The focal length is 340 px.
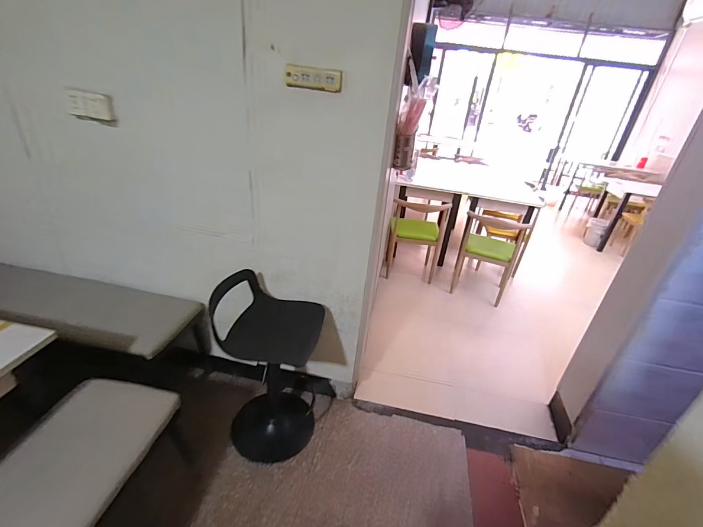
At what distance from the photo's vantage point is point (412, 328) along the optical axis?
2.36m

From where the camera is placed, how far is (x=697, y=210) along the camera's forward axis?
1105mm

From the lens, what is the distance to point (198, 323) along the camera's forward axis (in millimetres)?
1627

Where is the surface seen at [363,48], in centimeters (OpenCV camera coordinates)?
(3.9, -63.9, 103.3)

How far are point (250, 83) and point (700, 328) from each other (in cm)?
177.5

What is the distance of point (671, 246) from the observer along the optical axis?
3.887 feet

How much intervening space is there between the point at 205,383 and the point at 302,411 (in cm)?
55.5

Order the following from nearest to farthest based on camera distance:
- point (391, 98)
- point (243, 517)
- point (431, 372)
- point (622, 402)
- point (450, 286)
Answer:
point (391, 98) < point (243, 517) < point (622, 402) < point (431, 372) < point (450, 286)

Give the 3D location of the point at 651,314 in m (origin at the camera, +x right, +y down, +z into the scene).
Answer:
(1.124, 0.190, 1.248)

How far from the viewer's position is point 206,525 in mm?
1185

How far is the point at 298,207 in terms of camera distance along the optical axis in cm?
136.6

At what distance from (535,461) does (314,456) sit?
987 mm

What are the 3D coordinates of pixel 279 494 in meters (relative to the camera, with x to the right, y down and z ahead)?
(-0.273, 0.890, 1.321)

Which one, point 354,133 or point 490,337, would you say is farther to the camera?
point 490,337

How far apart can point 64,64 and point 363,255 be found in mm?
1448

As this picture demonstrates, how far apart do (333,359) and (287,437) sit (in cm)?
39.9

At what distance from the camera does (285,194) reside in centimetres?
135.6

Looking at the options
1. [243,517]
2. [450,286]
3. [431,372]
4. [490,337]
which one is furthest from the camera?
[450,286]

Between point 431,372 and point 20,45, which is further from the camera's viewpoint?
point 431,372

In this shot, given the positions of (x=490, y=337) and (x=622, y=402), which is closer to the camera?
(x=622, y=402)

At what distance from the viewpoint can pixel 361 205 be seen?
128.4 centimetres

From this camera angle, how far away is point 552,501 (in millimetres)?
1390

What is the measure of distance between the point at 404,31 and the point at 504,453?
1746mm
